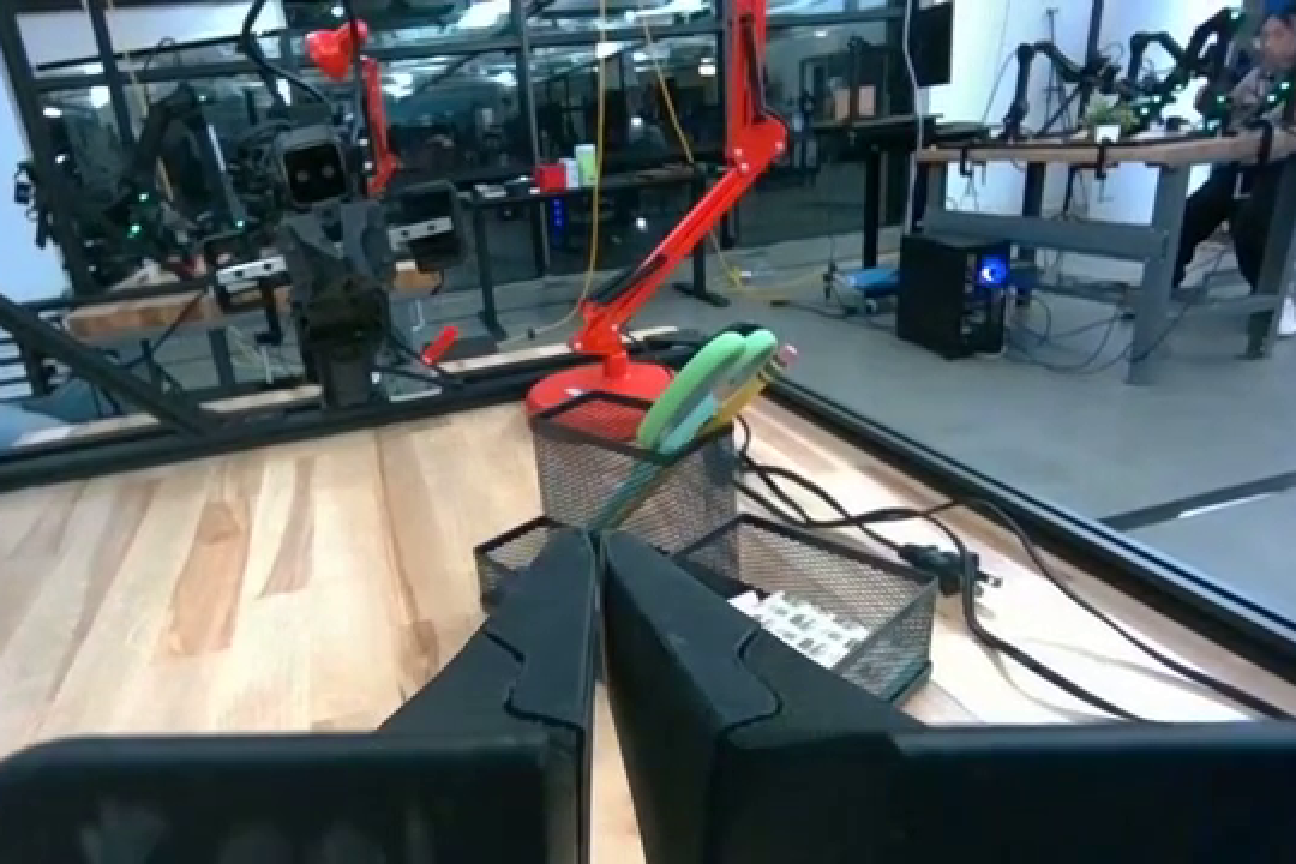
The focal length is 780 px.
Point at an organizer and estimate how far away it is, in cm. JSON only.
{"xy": [766, 555], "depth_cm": 39.7}
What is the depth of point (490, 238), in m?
4.881
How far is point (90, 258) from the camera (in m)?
1.877
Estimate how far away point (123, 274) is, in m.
2.022
